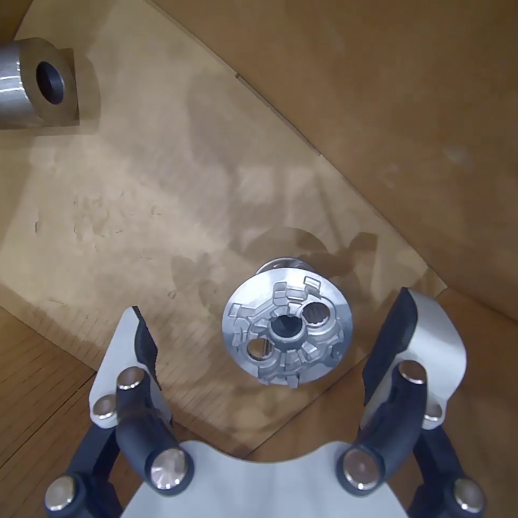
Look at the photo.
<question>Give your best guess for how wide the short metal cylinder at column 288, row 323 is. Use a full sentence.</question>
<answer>The short metal cylinder at column 288, row 323 has a width of 55 mm.</answer>
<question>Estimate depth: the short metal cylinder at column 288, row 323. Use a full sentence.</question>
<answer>The short metal cylinder at column 288, row 323 lies at roughly 113 mm from the camera.</answer>
